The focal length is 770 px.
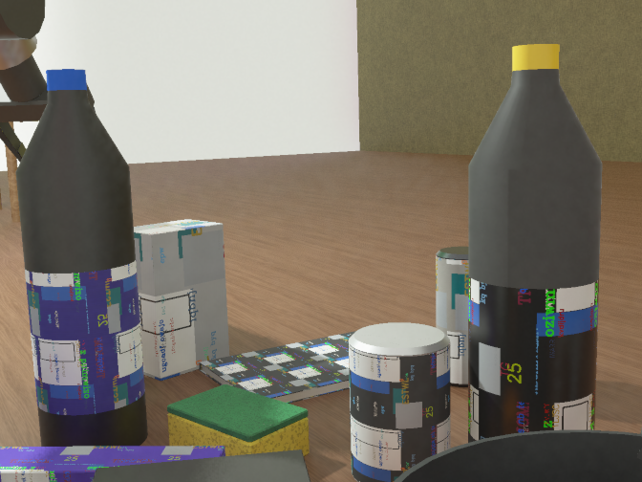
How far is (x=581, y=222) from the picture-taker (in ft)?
1.609

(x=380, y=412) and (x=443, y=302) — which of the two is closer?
(x=380, y=412)

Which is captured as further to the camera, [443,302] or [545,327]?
[443,302]

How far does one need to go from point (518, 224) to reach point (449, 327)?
0.909 ft

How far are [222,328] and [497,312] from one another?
1.372 feet

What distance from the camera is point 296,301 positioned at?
1.133 metres

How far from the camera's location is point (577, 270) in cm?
49.4

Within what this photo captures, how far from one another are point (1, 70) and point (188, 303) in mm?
342

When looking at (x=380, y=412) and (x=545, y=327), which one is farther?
(x=380, y=412)

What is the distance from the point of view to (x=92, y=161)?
0.591 m

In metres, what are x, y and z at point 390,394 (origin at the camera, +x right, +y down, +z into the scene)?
(0.048, 0.106, 0.529)

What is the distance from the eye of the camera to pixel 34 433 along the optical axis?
0.677 meters

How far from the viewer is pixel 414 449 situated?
0.535 m

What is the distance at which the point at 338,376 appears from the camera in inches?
30.42

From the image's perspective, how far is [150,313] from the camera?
2.619 feet

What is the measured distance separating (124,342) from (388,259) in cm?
86.8

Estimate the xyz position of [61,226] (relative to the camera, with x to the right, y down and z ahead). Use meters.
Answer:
(-0.198, -0.011, 0.586)
